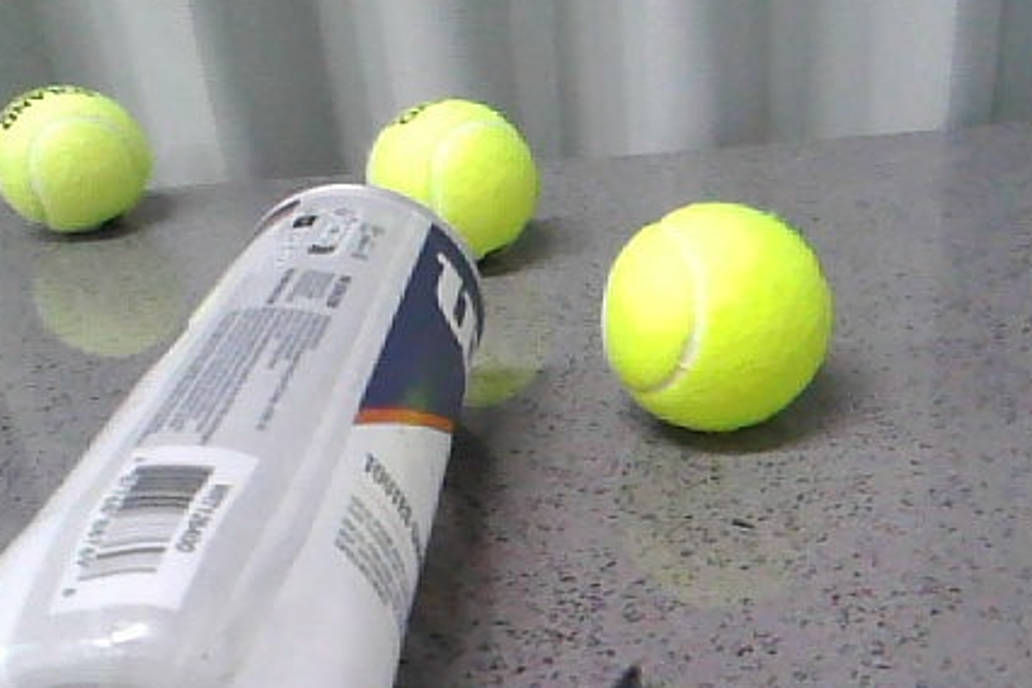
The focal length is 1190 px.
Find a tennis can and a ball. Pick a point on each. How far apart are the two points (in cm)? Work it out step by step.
Tennis can: at (255, 541), depth ≈ 20.5 cm
Ball: at (715, 316), depth ≈ 32.3 cm
Difference in the image plane ≈ 10.5 cm
Depth difference = 32.3 - 20.5 = 11.8 cm
Total distance = √(difference in the image plane² + depth difference²) = √(10.5² + 11.8²) = 15.8 cm
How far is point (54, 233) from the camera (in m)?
0.575
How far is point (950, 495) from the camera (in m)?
0.322
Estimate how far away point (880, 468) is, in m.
0.336
